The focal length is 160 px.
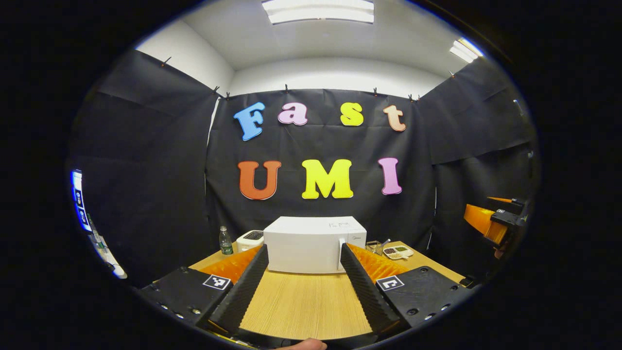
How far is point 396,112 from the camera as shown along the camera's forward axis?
1027 millimetres

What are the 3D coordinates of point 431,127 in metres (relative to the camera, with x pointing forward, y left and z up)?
(0.905, -0.997, 0.449)

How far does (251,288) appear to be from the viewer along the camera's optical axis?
7.8 cm

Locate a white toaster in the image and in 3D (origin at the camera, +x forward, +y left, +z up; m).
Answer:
(250, 240), at (0.591, 0.256, -0.317)

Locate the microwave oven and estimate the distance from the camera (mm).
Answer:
(315,244), 520 mm

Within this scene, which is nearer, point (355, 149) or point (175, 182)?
point (175, 182)

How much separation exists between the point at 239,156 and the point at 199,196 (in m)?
0.437

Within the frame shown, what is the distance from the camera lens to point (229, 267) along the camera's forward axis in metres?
0.088

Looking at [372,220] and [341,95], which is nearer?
[372,220]

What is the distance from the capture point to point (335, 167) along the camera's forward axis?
3.323ft

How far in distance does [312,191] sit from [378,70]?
1.612 metres

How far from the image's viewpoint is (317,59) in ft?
4.219

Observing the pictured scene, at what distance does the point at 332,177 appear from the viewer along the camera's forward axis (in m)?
1.003

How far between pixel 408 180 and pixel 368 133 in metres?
0.488

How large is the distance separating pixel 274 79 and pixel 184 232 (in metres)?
1.619

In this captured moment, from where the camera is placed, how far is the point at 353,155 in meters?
1.024

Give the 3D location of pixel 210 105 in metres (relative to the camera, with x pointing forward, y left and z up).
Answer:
(0.932, 0.781, 0.643)

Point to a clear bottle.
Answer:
(225, 241)

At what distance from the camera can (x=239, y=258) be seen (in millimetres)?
107

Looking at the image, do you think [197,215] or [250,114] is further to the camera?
[250,114]
